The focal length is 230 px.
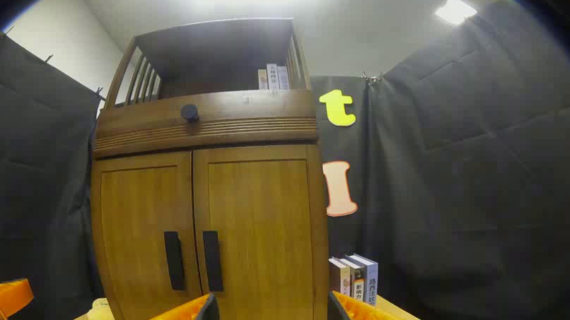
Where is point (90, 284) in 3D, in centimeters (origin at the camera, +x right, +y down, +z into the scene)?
(-107.2, 71.3, 70.7)

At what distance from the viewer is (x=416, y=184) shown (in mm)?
867

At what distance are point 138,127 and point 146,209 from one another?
216 millimetres

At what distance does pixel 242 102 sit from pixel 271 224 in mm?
318

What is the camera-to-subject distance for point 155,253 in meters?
0.383

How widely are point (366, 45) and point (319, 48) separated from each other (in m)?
0.414

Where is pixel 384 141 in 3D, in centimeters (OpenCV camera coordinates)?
(52.5, -12.6, 112.5)

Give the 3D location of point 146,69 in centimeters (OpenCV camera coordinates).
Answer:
(-52.1, -43.0, 70.5)

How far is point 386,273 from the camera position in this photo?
89.8 centimetres

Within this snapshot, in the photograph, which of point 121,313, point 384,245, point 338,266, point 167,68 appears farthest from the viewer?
point 384,245

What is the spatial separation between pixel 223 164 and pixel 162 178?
0.137 m

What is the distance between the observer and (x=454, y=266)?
0.568 m

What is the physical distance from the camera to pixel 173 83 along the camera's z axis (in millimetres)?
859

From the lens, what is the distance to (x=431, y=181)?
2.595 ft

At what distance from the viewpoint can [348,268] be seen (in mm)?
573

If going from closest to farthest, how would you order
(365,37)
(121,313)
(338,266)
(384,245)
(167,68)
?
1. (121,313)
2. (338,266)
3. (167,68)
4. (384,245)
5. (365,37)

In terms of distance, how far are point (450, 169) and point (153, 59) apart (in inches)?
49.07

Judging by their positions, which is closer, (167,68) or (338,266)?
(338,266)

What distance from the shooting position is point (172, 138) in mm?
451

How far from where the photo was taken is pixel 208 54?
2.516 feet

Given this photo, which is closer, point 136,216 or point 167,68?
point 136,216

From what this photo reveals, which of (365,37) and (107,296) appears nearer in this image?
(107,296)

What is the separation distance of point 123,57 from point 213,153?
53.1cm
